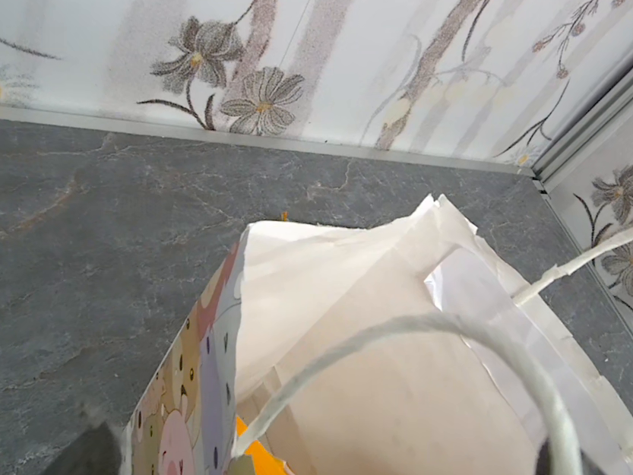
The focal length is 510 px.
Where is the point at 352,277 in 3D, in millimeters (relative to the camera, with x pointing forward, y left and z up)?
(283, -20, -19)

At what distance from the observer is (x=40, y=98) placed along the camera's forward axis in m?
0.516

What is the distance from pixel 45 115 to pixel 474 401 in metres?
0.466

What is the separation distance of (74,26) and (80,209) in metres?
0.164

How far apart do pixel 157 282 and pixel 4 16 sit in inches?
10.33

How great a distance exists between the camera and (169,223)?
50.0cm

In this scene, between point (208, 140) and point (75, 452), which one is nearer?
point (75, 452)

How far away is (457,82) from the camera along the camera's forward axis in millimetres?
710

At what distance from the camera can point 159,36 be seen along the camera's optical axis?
1.652ft

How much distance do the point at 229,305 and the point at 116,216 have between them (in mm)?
334

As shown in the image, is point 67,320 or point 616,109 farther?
point 616,109

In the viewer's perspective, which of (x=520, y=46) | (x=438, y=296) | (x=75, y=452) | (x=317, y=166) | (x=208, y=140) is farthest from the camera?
(x=520, y=46)

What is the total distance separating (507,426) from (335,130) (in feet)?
1.632

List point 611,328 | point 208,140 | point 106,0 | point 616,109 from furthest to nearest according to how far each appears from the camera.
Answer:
1. point 616,109
2. point 611,328
3. point 208,140
4. point 106,0

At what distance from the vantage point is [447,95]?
72.7cm

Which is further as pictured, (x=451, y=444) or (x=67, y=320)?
(x=67, y=320)

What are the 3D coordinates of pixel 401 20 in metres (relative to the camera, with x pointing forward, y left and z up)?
(0.590, -0.105, 0.249)

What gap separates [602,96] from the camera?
84.5 centimetres

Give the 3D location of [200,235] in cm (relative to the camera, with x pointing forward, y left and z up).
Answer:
(50.9, 11.4, 0.5)

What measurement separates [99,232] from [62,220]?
3.1cm

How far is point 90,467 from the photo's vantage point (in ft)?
0.296

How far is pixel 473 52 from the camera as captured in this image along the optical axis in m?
0.673

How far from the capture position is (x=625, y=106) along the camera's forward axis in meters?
0.821
